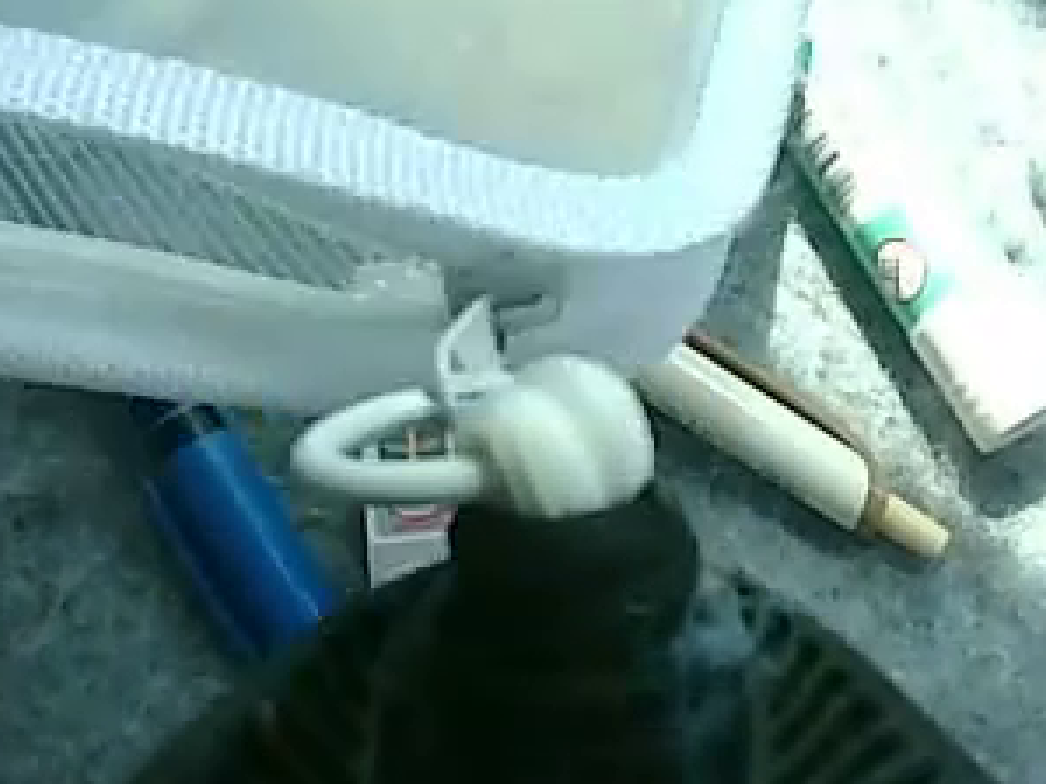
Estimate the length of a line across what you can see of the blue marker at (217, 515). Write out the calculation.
Actual size ≈ 1.6 cm
Endpoints: (171, 541), (275, 484)
Size in pixels = sqrt((275 - 171)^2 + (541 - 484)^2) = 119 px
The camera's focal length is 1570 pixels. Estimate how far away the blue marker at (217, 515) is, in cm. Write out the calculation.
Distance from the camera = focal length * actual size / size in pixels = 1570 * 1.6 / 119 = 21.1 cm
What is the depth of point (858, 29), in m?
0.28
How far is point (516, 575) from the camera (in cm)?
10.9
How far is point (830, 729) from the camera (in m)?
0.11
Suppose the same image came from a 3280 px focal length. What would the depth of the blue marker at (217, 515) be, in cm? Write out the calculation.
Distance from the camera = focal length * actual size / size in pixels = 3280 * 1.6 / 119 = 44.1 cm
